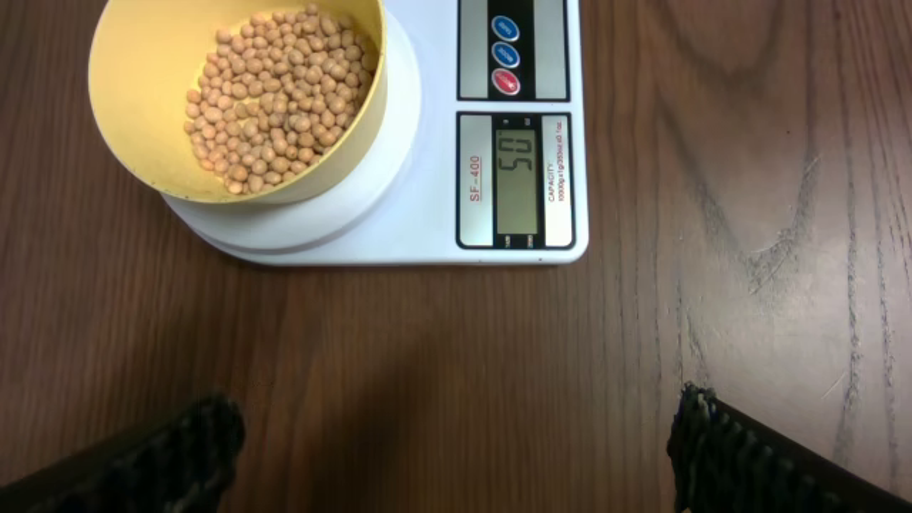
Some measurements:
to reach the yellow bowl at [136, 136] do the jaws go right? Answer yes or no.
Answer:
no
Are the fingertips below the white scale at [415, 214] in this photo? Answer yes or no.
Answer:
yes
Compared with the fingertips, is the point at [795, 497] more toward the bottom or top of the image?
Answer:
bottom
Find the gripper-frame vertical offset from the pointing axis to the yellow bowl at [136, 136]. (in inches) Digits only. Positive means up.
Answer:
1.4
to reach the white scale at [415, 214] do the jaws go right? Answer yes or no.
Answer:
no
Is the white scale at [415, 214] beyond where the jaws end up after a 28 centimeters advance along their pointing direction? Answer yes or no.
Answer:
no
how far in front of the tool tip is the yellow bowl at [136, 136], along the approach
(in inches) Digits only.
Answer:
4.6
